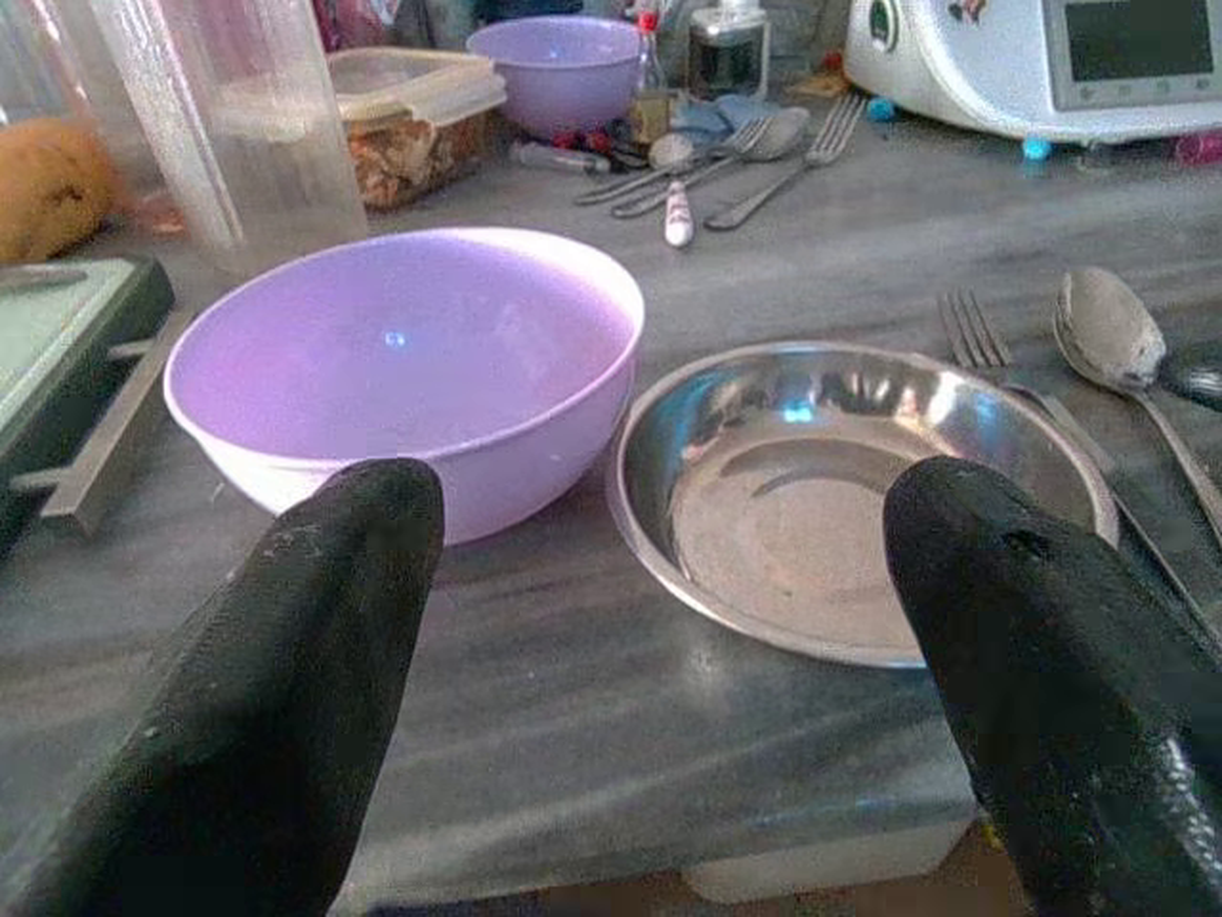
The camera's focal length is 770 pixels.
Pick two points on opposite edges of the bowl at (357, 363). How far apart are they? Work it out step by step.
Physical size: about 13.5 cm
Endpoints: (186, 334), (622, 410)
Apparent size = sqrt((622 - 186)^2 + (410 - 334)^2) = 443 px
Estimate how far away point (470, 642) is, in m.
0.211
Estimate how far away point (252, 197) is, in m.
0.355
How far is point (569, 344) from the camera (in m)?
0.261
